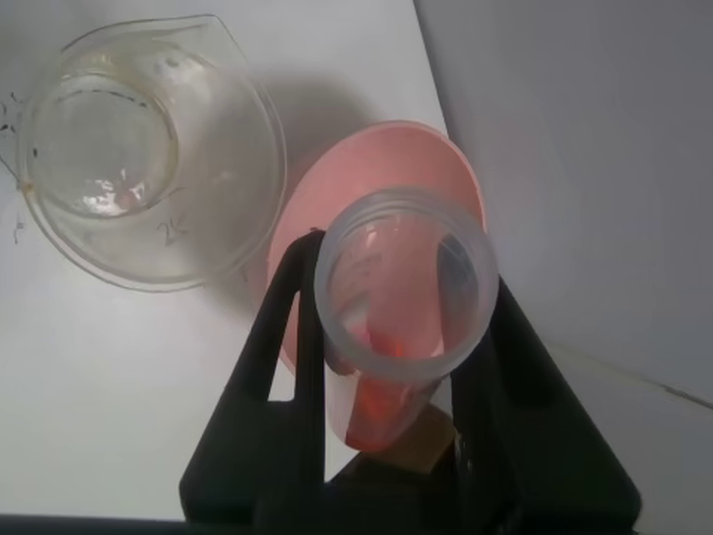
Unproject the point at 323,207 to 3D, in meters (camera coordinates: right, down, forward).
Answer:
(-0.021, -0.037, 0.295)

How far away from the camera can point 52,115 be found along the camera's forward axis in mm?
207

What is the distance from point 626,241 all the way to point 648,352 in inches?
3.90

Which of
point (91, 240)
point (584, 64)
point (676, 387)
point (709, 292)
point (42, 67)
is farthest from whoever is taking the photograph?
point (676, 387)

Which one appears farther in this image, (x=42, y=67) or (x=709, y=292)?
(x=709, y=292)

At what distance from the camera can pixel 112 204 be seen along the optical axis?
0.231 metres

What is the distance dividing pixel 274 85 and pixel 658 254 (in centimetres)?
24.9

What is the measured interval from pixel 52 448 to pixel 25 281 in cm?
9.0

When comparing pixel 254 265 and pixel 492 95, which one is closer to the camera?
pixel 254 265

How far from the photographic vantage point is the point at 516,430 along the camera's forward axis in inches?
2.90

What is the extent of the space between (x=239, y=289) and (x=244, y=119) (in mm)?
97

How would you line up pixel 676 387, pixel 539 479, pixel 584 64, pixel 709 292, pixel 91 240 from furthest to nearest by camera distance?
1. pixel 676 387
2. pixel 709 292
3. pixel 584 64
4. pixel 91 240
5. pixel 539 479

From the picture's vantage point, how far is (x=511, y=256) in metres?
0.397

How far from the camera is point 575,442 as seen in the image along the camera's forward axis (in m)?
0.072

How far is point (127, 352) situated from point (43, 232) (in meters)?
0.075

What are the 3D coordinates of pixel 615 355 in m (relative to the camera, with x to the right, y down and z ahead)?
(0.202, 0.069, 0.378)

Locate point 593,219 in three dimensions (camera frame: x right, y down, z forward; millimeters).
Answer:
(152, -31, 314)

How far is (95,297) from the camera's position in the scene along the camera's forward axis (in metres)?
0.237

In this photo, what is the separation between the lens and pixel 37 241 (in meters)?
0.216

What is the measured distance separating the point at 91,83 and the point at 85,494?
0.705 feet

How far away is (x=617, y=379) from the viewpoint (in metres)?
0.393

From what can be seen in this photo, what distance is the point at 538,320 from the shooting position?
16.70 inches

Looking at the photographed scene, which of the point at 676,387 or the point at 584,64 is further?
the point at 676,387
